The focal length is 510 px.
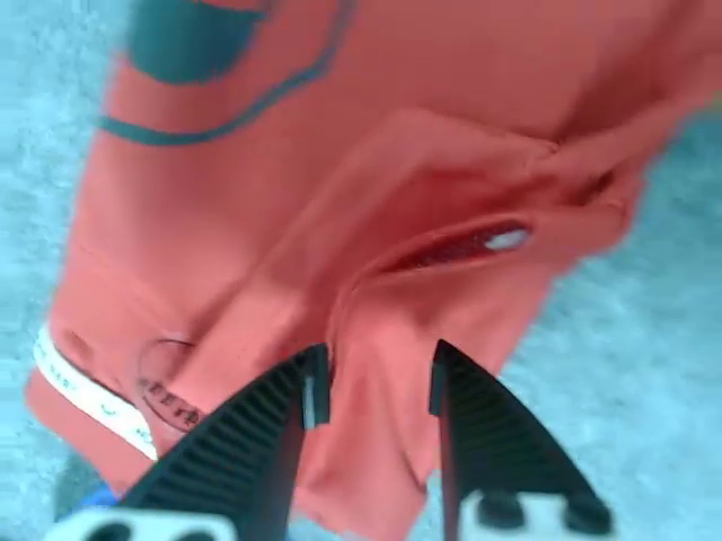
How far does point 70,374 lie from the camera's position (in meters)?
0.148

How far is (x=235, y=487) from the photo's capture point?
8.5cm

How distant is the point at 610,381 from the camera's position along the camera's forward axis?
0.157 metres

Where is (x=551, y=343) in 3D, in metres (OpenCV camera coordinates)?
(0.059, 0.022, 0.156)

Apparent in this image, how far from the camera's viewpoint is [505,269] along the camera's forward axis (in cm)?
12.8

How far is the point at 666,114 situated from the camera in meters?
0.120

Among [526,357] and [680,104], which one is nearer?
[680,104]

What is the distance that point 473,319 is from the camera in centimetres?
13.3

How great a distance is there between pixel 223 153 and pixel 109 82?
37 millimetres

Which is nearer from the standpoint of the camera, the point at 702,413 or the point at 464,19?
the point at 464,19

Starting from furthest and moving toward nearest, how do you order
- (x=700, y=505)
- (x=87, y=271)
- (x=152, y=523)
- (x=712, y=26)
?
(x=700, y=505), (x=87, y=271), (x=712, y=26), (x=152, y=523)

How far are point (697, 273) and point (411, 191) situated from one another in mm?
86

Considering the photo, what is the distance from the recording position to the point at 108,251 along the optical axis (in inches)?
5.55

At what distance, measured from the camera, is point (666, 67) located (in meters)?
0.122

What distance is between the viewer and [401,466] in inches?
5.74

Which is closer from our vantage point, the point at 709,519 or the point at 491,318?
the point at 491,318

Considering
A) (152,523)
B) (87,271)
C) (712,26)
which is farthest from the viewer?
(87,271)

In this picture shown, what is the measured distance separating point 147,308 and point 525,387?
0.116m

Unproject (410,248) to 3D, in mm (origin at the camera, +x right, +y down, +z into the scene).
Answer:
(13, -6, 130)

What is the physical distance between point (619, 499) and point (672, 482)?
18mm

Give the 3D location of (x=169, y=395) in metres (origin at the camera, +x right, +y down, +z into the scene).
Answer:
(-0.054, 0.035, 0.146)

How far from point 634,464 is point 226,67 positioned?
0.173 m

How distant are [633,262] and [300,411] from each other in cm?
10.1
